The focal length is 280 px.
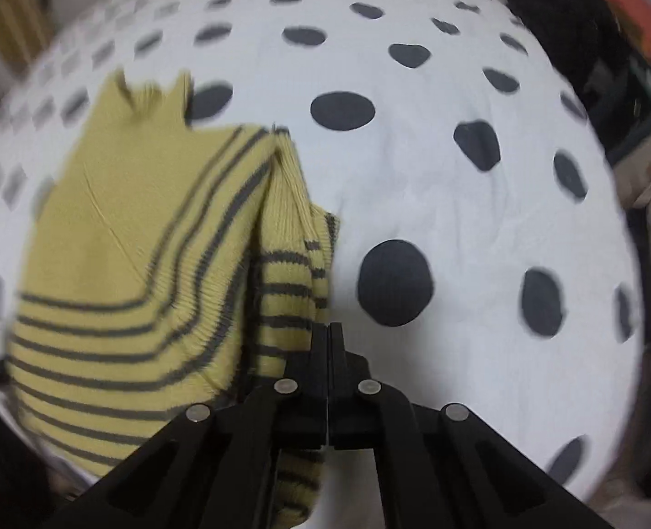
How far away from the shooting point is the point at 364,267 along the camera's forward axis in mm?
210

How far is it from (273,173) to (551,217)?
0.28 meters

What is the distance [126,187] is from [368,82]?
27.1 centimetres

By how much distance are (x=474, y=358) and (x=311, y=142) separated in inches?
9.10

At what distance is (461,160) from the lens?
243mm

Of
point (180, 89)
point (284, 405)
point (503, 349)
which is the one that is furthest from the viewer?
point (180, 89)

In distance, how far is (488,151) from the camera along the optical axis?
248mm

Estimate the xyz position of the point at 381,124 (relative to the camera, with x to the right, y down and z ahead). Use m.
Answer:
(0.055, -0.138, 0.251)

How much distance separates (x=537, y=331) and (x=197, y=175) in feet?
1.04

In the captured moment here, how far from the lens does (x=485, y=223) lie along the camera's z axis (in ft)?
0.74

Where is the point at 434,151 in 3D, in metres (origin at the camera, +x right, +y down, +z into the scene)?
(0.106, -0.110, 0.244)

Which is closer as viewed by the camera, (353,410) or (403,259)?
(353,410)

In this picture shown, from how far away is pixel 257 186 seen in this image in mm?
189

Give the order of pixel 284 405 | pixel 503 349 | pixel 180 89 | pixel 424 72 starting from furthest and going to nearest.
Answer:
pixel 424 72 > pixel 180 89 > pixel 503 349 > pixel 284 405

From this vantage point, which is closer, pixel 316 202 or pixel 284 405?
pixel 284 405

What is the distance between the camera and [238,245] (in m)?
0.17

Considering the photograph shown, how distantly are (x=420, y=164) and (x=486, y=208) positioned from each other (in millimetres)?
74

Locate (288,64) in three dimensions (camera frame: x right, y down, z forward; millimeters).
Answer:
(-44, -240, 276)

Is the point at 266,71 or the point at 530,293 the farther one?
the point at 266,71

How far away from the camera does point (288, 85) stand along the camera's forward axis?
0.26m

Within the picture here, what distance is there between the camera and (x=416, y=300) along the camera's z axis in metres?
0.20

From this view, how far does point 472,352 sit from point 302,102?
0.922 feet

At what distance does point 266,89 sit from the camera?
26.1 centimetres
